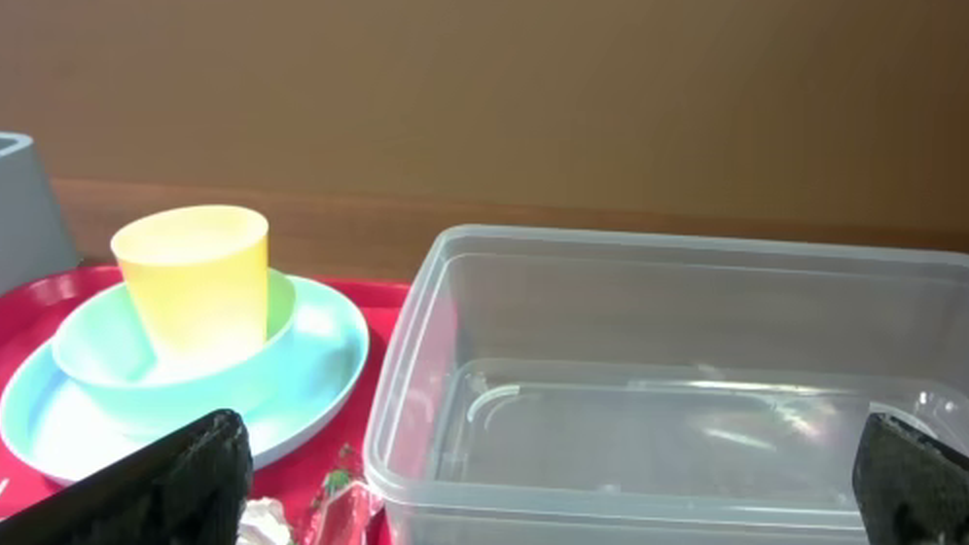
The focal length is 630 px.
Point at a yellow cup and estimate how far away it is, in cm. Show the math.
Location: (193, 250)
Endpoints: (136, 310), (266, 259)
Apparent span = √((266 − 136)² + (310 − 259)²) = 140 px
Physical span ≈ 7.2 cm
Depth = focal length × physical span / apparent span = 630 × 7.2 / 140 = 32.4 cm
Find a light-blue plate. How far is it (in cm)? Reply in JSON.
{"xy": [59, 435], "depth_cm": 31.4}
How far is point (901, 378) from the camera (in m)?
0.374
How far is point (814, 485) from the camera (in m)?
0.320
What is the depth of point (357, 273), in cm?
49.0
